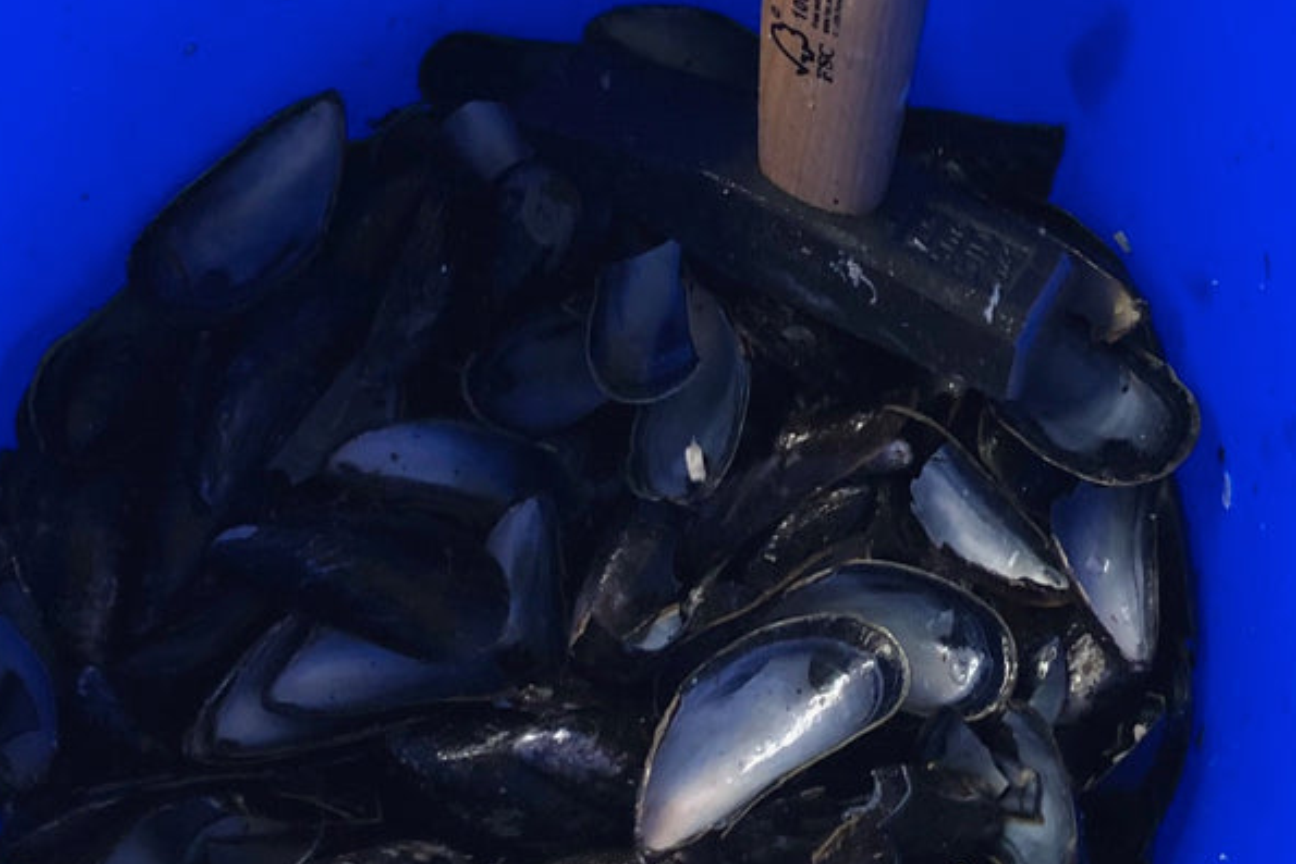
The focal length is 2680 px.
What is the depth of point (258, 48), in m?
0.520
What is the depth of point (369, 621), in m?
0.492
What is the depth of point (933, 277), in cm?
48.5
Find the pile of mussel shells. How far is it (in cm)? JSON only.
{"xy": [565, 706], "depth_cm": 48.6}
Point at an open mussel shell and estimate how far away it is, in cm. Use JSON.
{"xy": [323, 693], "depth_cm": 48.7}
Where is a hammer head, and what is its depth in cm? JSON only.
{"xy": [796, 249], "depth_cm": 49.3}
